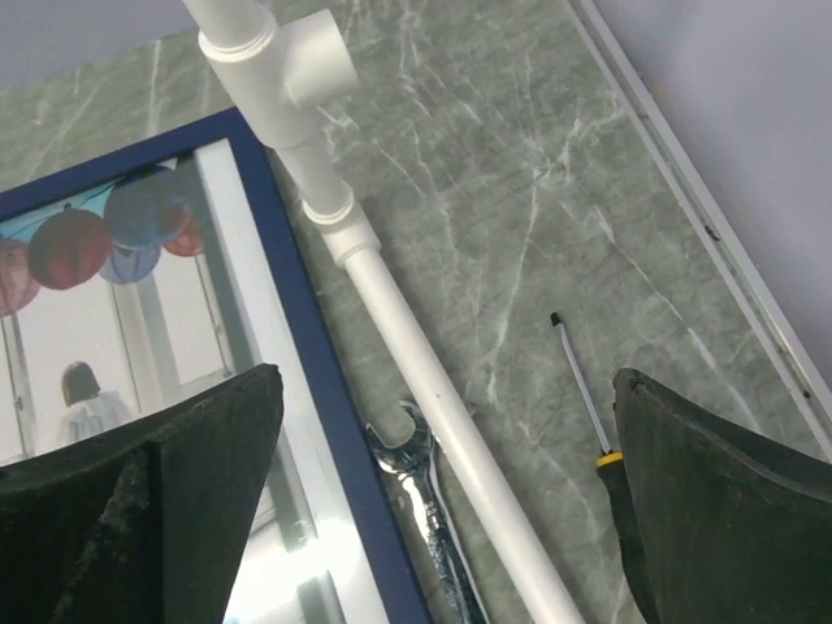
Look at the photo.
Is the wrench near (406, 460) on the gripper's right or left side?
Left, no doubt.
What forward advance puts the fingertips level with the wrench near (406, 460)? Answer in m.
Something like 0.074 metres.
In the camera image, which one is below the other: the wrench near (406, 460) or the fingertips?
In the camera image, the wrench near (406, 460) is below the fingertips.
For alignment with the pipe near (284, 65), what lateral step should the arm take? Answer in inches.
3.0 inches left or so.
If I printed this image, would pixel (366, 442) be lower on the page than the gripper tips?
Yes.
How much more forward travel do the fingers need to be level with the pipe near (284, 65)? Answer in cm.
Looks like 16.0 centimetres.
